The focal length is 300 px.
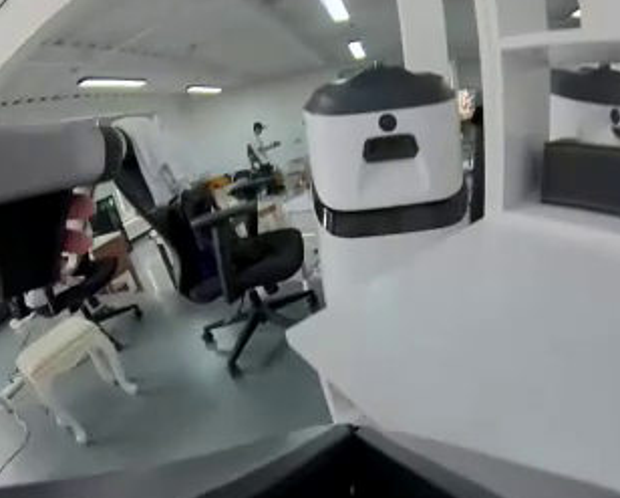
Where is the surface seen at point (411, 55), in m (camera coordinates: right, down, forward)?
(0.479, -0.981, 1.350)

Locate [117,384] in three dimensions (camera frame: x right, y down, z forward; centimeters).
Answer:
(-105.3, 69.4, 143.5)

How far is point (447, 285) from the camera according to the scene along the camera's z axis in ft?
0.94

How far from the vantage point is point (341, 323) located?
274 millimetres

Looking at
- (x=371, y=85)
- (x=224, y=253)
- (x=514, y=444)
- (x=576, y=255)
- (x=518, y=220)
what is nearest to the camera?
(x=514, y=444)

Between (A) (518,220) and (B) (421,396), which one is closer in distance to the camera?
(B) (421,396)

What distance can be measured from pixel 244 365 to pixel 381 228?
927 millimetres

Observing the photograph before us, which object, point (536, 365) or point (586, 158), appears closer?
point (536, 365)

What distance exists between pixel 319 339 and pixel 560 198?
0.41 m

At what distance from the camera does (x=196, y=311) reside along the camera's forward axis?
201.9cm

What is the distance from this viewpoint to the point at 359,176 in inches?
36.31

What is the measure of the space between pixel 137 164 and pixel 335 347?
1.27 metres

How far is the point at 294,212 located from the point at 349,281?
1.04 metres

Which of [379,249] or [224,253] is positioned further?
[224,253]

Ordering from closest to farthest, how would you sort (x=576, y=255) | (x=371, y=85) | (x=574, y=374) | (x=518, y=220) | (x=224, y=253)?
1. (x=574, y=374)
2. (x=576, y=255)
3. (x=518, y=220)
4. (x=371, y=85)
5. (x=224, y=253)

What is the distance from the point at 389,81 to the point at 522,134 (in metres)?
0.55

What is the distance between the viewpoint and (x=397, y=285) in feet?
1.03

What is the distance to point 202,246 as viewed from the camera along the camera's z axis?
51.33 inches

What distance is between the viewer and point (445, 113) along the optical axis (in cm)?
82.9

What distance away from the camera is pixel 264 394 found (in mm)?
1179

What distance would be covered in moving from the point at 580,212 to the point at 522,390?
0.35 meters

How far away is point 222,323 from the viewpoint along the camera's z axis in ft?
5.35

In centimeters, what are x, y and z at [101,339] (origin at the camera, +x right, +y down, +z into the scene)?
(-96.7, 39.1, 124.8)
